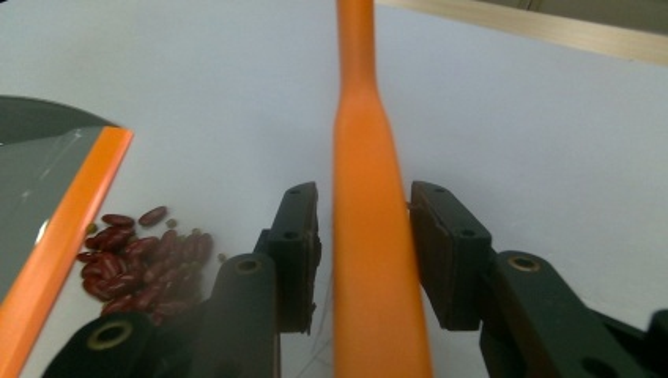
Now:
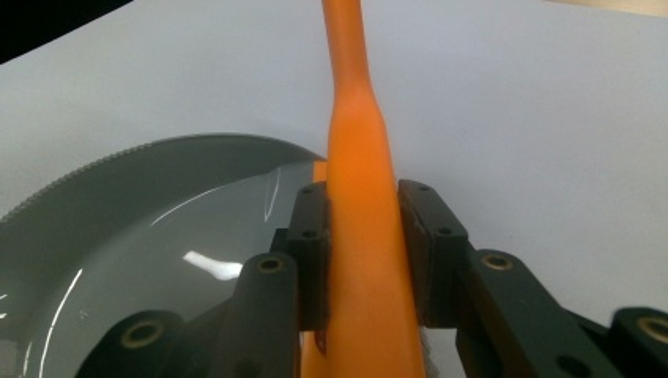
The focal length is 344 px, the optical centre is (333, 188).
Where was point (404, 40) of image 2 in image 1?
[278, 43]
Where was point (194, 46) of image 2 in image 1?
[77, 40]
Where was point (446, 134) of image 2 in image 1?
[280, 134]
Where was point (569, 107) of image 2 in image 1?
[399, 112]
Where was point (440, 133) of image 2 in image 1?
[275, 132]
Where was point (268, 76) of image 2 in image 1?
[138, 73]
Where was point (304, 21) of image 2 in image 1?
[193, 21]
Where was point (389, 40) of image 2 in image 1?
[265, 43]
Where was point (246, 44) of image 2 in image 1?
[129, 41]
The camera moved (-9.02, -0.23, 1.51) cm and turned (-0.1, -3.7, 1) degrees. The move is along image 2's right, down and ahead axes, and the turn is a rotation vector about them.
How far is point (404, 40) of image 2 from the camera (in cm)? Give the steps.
In image 1: (278, 43)
Lens distortion: small
Without the rotation = (278, 43) rotated by (0.1, 3.7, -1) degrees = (298, 44)
Parallax in x = 298 − 404 = -106 px
Pixels from centre = 298 − 333 = -35 px
Depth = (focal length × move right − pixels from centre × move ahead) ÷ parallax = (344 × (-9.02) − (-35) × 1.51) ÷ (-106) = (-3102.88 − (-52.85)) ÷ (-106) = -3050.03 ÷ (-106) = 28.8 cm
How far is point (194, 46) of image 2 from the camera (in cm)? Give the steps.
In image 1: (77, 40)
Lens distortion: small
Without the rotation = (77, 40) rotated by (0.1, 3.7, -1) degrees = (107, 50)
Parallax in x = 107 − 194 = -87 px
Pixels from centre = 107 − 333 = -226 px
Depth = (focal length × move right − pixels from centre × move ahead) ÷ parallax = (344 × (-9.02) − (-226) × 1.51) ÷ (-87) = (-3102.88 − (-341.26)) ÷ (-87) = -2761.62 ÷ (-87) = 31.7 cm
